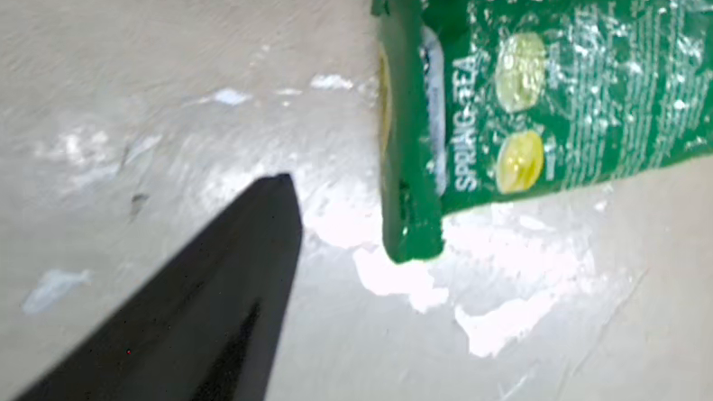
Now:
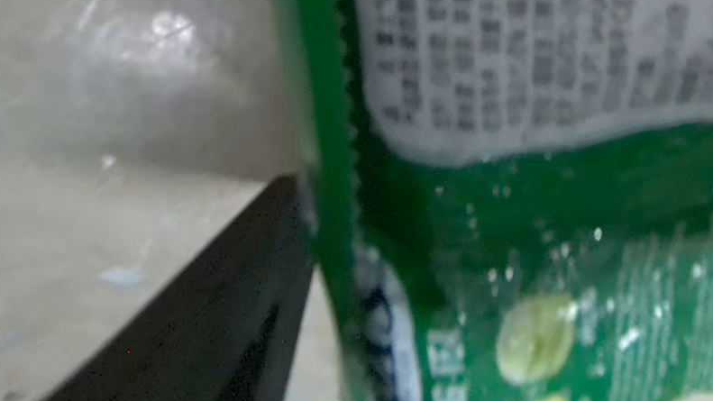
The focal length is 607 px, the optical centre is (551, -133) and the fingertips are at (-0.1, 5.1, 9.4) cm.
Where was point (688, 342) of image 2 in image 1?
[622, 108]
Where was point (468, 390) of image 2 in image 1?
[476, 113]
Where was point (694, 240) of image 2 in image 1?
[622, 18]
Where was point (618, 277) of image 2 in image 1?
[573, 36]
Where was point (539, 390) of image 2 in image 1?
[523, 122]
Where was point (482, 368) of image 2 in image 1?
[486, 94]
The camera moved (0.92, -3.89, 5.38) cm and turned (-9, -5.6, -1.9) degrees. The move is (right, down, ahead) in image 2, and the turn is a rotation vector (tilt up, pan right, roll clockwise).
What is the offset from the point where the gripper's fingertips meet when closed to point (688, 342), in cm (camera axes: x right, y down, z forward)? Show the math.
Match in image 1: (622, 108)
Lens distortion: small
Corrected for the turn = (622, 108) rotated by (9, 5.6, 1.9) degrees = (672, 9)
Parallax in y = 9 - 342 = -333 px
Pixels from centre = 9 - (-133) = 142 px
Depth = (focal length * move down - pixels from centre * move ahead) / parallax = (607 * (-3.89) - 142 * 5.38) / (-333) = (-2361.23 - 763.96) / (-333) = -3125.19 / (-333) = 9.4 cm
Right of the camera ~ 2.1 cm
Down from the camera ~ 6.9 cm
From the fingertips = (right, down, depth) - fingertips = (2.1, 6.9, 9.4) - (-0.1, 5.1, 9.4) = (2.2, 1.8, 0.0) cm
If I closed now, would that point be between the fingertips? maybe
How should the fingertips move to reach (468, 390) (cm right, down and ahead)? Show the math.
Match in image 1: (476, 113)
Lens distortion: small
Corrected for the turn = (476, 113) rotated by (9, 5.6, 1.9) degrees = (532, 5)
Parallax in y = 5 - 390 = -385 px
Pixels from centre = 5 - (-133) = 138 px
Depth = (focal length * move down - pixels from centre * move ahead) / parallax = (607 * (-3.89) - 138 * 5.38) / (-385) = (-2361.23 - 742.44) / (-385) = -3103.67 / (-385) = 8.1 cm
Right of the camera ~ -1.1 cm
Down from the camera ~ 6.5 cm
From the fingertips = (right, down, depth) - fingertips = (-1.1, 6.5, 8.1) - (-0.1, 5.1, 9.4) = (-1.0, 1.4, -1.3) cm
If I closed now, would that point be between the fingertips? yes
